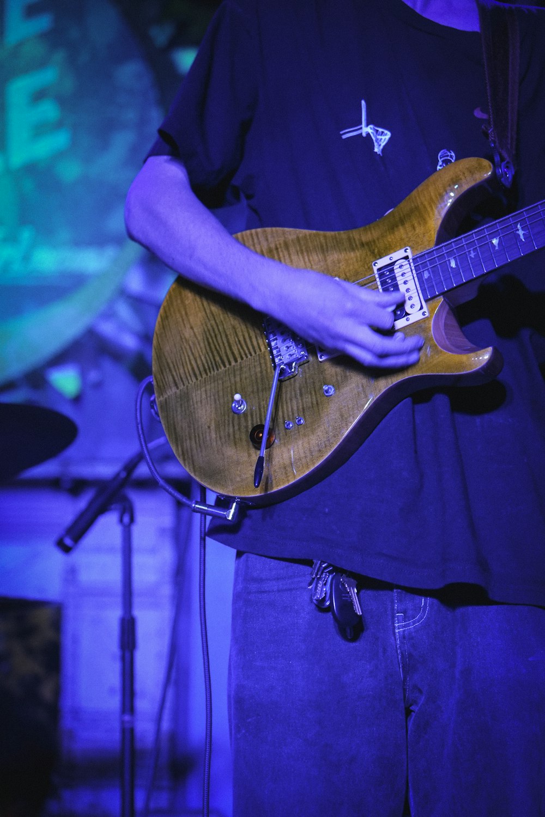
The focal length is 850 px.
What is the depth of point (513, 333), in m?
0.878
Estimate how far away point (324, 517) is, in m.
0.808
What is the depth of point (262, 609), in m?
0.817
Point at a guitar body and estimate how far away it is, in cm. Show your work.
Location: (241, 358)
Opposite edges: (177, 453), (489, 174)
Apparent size = √((489 - 177)² + (453 - 174)²) = 419 px
Actual size ≈ 43.5 cm
Distance from the camera = focal length × actual size / apparent size = 850 × 43.5 / 419 = 88.2 cm
